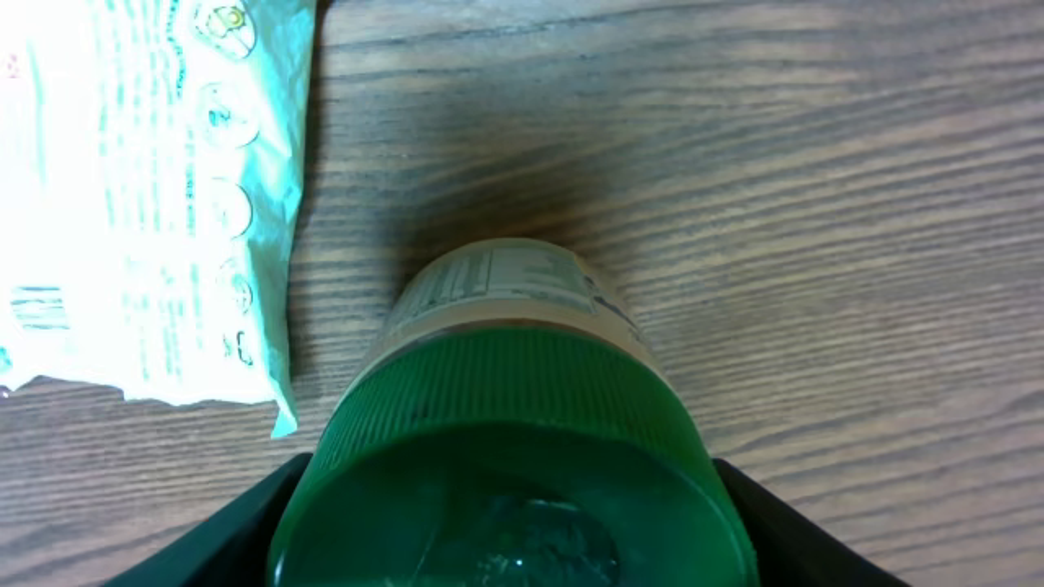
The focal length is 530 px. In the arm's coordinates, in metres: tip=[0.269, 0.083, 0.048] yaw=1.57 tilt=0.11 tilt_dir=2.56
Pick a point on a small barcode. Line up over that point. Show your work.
Small barcode: pixel (38, 304)
Going straight down, the gripper lands at: (506, 348)
Gap right in the picture ≈ -0.106 m
Gap up in the picture ≈ 0.022 m
Picture right, in the arm's axes = (cos(yaw), sin(yaw)) = (cos(1.57), sin(1.57)) = (0.001, 1.000)
Picture up, in the arm's axes = (-sin(yaw), cos(yaw)) = (-1.000, 0.001)
Move = gap right × picture right + gap up × picture up = -0.106 × (0.001, 1.000) + 0.022 × (-1.000, 0.001) = (-0.022, -0.106) m
Target = tip + move = (0.269, 0.083) + (-0.022, -0.106) = (0.247, -0.023) m
Length of the move = √((-0.022)² + (-0.106)²) = 0.108 m
Lined up to begin with (within 0.02 m)? 0.108 ≥ 0.02, so no
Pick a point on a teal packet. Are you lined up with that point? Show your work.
Teal packet: pixel (154, 87)
Going straight down, the gripper lands at: (506, 348)
Gap right in the picture ≈ -0.070 m
Gap up in the picture ≈ 0.068 m
Picture right, in the arm's axes = (cos(yaw), sin(yaw)) = (cos(1.57), sin(1.57)) = (0.001, 1.000)
Picture up, in the arm's axes = (-sin(yaw), cos(yaw)) = (-1.000, 0.001)
Move = gap right × picture right + gap up × picture up = -0.070 × (0.001, 1.000) + 0.068 × (-1.000, 0.001) = (-0.068, -0.070) m
Target = tip + move = (0.269, 0.083) + (-0.068, -0.070) = (0.201, 0.013) m
Length of the move = √((-0.068)² + (-0.070)²) = 0.098 m
Lined up (within 0.02 m)? 0.098 ≥ 0.02, so no
